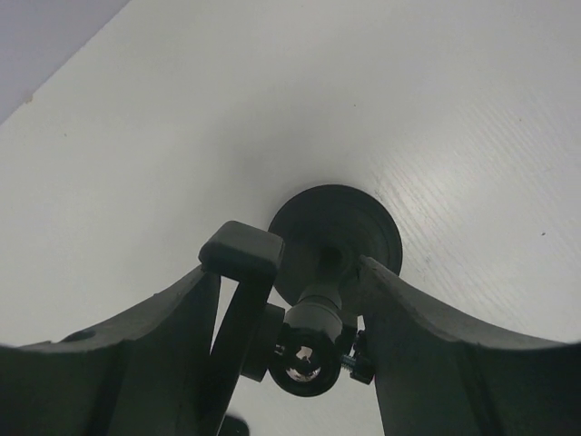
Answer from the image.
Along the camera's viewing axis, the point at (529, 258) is twenty-eight centimetres out.
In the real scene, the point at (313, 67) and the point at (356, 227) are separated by thirteen centimetres, point to point.
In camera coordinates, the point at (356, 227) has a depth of twenty-eight centimetres.
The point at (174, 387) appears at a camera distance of nine centimetres.
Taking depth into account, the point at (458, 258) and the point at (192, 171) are twenty-four centimetres apart.
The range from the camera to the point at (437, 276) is twenty-nine centimetres.
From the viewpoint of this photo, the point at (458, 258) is twenty-nine centimetres away.
